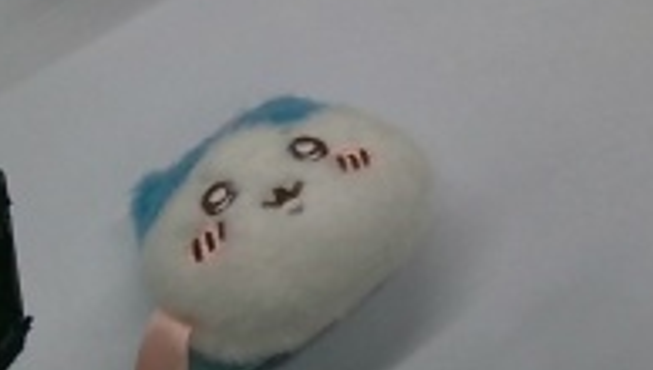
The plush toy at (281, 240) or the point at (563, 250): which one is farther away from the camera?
The point at (563, 250).

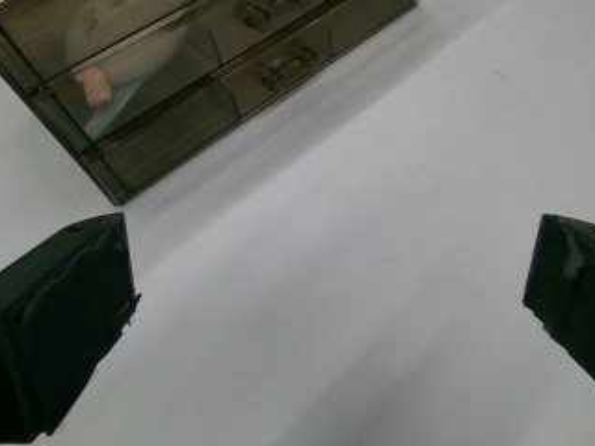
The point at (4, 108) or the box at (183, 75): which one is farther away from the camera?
The point at (4, 108).

